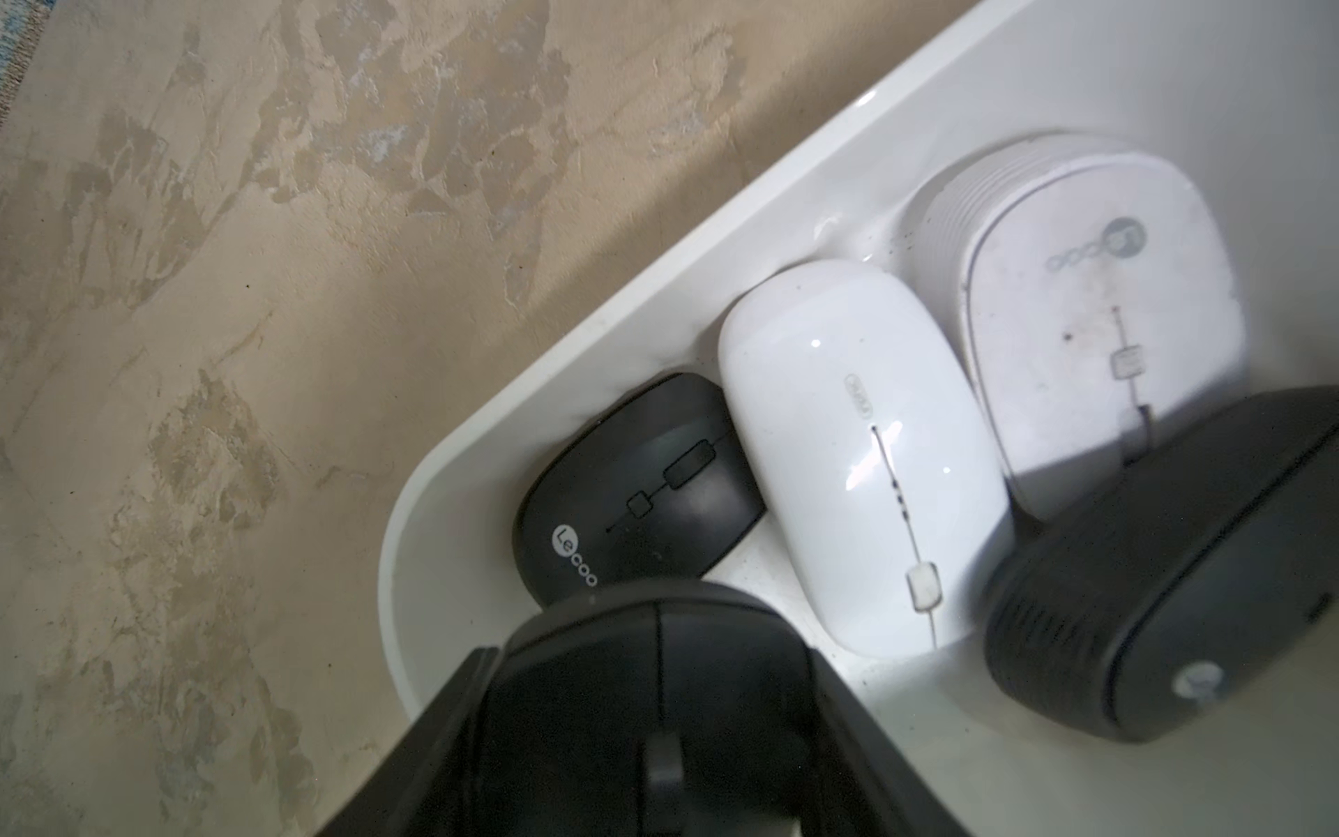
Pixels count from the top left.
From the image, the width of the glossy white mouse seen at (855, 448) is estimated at 5.7 centimeters.
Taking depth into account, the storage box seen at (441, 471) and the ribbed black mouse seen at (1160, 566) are 16.0 centimeters apart.
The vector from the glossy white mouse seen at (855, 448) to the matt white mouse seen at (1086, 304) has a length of 6.2 centimeters.
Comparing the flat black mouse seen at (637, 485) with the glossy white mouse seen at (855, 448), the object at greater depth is the flat black mouse.
